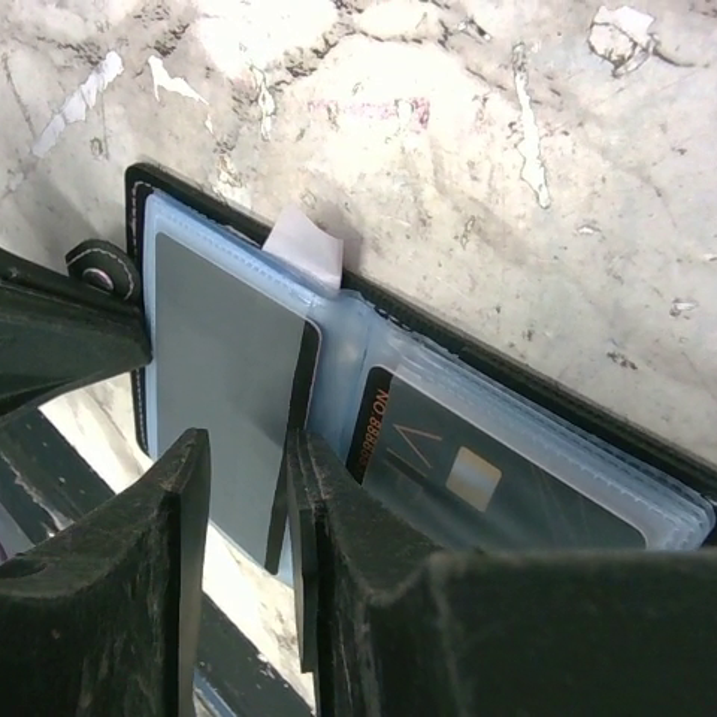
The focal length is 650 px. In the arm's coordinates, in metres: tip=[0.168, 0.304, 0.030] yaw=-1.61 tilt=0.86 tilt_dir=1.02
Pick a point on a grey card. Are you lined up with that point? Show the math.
Grey card: pixel (217, 351)
Where the gripper would land if lowered straight down: (272, 429)
Offset right in the picture ≈ -0.020 m
Offset up in the picture ≈ 0.014 m
Picture right, in the arm's axes = (cos(yaw), sin(yaw)) = (cos(-1.61), sin(-1.61)) = (-0.039, -0.999)
Picture up, in the arm's axes = (-sin(yaw), cos(yaw)) = (0.999, -0.039)
Move = offset right × picture right + offset up × picture up = -0.020 × (-0.039, -0.999) + 0.014 × (0.999, -0.039) = (0.015, 0.019) m
New position = tip + move = (0.168, 0.304) + (0.015, 0.019) = (0.183, 0.323) m
Distance to move = √(0.015² + 0.019²) = 0.024 m
Lined up (within 0.02 m)? 0.024 ≥ 0.02, so no
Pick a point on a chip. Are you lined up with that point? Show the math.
Chip: pixel (492, 478)
Where the gripper would land if lowered straight down: (272, 429)
Offset right in the picture ≈ 0.053 m
Offset up in the picture ≈ 0.015 m, after correcting for the viewing angle (in raw pixels, the point is below the landing spot)
Picture right, in the arm's axes = (cos(yaw), sin(yaw)) = (cos(-1.61), sin(-1.61)) = (-0.039, -0.999)
Picture up, in the arm's axes = (-sin(yaw), cos(yaw)) = (0.999, -0.039)
Move = offset right × picture right + offset up × picture up = 0.053 × (-0.039, -0.999) + 0.015 × (0.999, -0.039) = (0.013, -0.054) m
New position = tip + move = (0.168, 0.304) + (0.013, -0.054) = (0.181, 0.250) m
Distance to move = √(0.013² + (-0.054)²) = 0.056 m
Lined up (within 0.02 m)? 0.056 ≥ 0.02, so no
